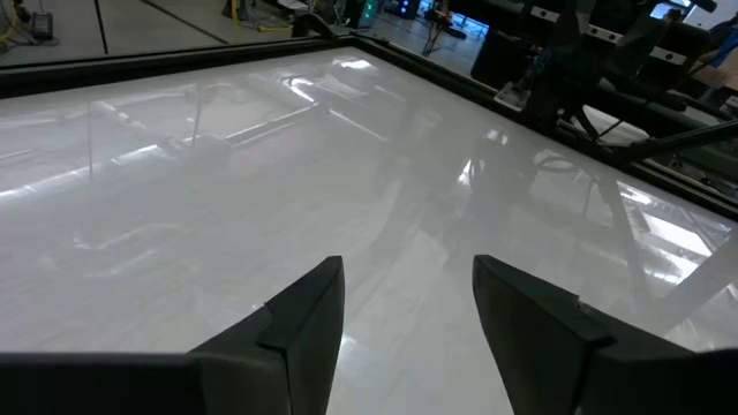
I'd like the distance from the camera to point x=420, y=155.
I'd estimate 40.8 cm.
How far do you reckon point x=629, y=295 is from point x=562, y=344?
My estimate is 31.3 cm.
depth from camera for point x=610, y=238
Somewhere near 38.4 cm.
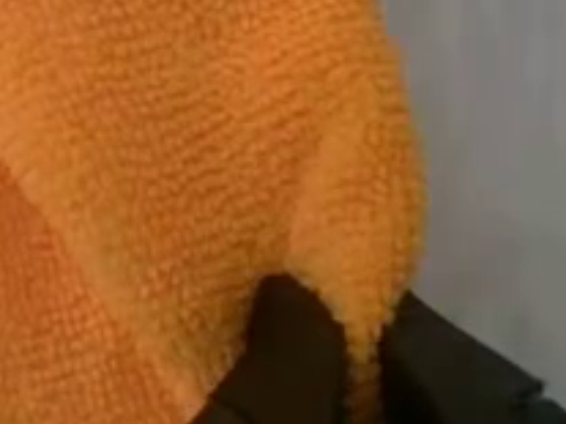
I'd like the distance from the camera to point x=190, y=157.
I'd estimate 10.4 cm.
How far do you reckon point x=419, y=20 is from point x=433, y=149?
My estimate is 1.7 cm.
depth from camera for point x=564, y=176
Somewhere near 10.5 cm.
